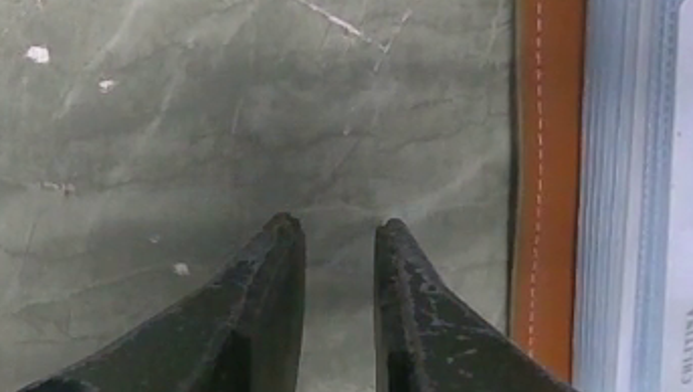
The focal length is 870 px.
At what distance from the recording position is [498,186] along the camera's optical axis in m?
0.166

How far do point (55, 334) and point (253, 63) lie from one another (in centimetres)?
5.9

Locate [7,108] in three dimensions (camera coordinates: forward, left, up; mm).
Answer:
(137, 53, 14)

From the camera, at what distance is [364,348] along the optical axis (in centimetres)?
17.3

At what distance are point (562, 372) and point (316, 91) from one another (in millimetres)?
77

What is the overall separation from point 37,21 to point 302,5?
0.135ft

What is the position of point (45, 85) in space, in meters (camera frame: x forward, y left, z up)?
(0.137, 0.047, 0.017)

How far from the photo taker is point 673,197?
153 mm

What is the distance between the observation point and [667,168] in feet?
0.492

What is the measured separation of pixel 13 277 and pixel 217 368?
7.8cm

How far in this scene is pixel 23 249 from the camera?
0.483 feet

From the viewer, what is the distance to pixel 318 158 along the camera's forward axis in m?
0.154

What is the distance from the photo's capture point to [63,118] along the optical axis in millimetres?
140

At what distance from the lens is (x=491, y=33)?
152 mm

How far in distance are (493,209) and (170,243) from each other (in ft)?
0.199

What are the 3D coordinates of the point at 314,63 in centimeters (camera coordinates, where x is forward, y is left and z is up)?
(14.6, 0.5, 2.2)

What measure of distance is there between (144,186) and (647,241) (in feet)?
0.291

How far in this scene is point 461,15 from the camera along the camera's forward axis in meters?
0.149
